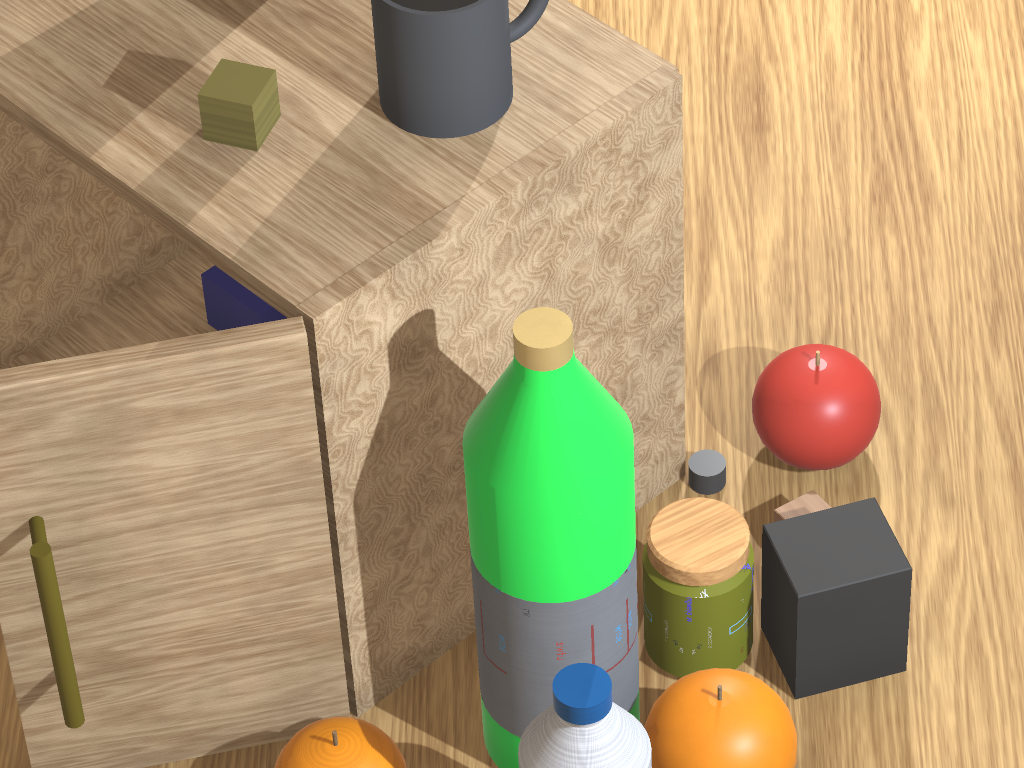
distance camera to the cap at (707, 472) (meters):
2.04
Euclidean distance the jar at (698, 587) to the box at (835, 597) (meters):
0.08
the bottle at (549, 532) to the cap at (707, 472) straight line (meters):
0.31
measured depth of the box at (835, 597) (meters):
1.88
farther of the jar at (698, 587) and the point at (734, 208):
point at (734, 208)
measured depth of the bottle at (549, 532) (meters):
1.74
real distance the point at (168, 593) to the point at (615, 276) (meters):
0.30
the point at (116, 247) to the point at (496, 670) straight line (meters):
0.46
